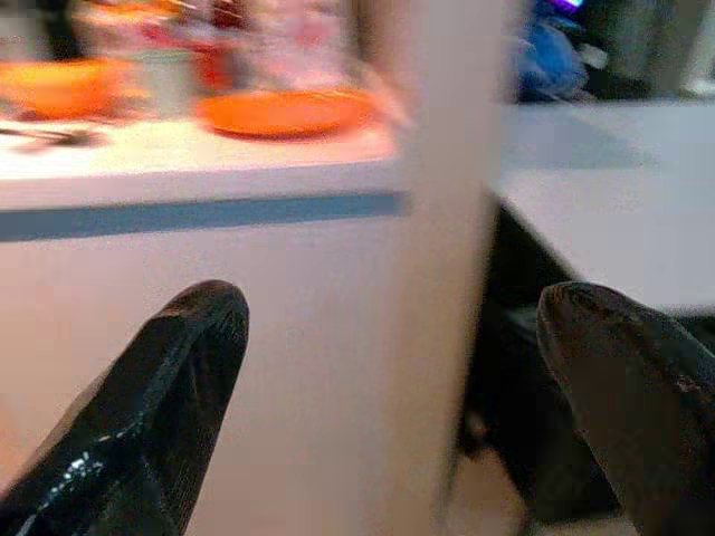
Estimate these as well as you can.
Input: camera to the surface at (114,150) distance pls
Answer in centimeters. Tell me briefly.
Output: The surface at (114,150) is at a depth of 50.1 centimeters.
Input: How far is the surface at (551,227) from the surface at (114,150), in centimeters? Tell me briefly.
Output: The surface at (114,150) lies at a distance from the surface at (551,227) of about 49.8 centimeters.
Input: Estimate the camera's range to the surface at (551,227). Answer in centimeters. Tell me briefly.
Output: The distance between the lens and the surface at (551,227) is 51.5 centimeters.
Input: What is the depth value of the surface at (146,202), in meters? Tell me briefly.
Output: In this image, the depth of the surface at (146,202) is roughly 0.459 meters.
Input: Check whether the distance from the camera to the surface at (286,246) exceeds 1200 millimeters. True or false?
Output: false
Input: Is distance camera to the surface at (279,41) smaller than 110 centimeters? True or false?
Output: true
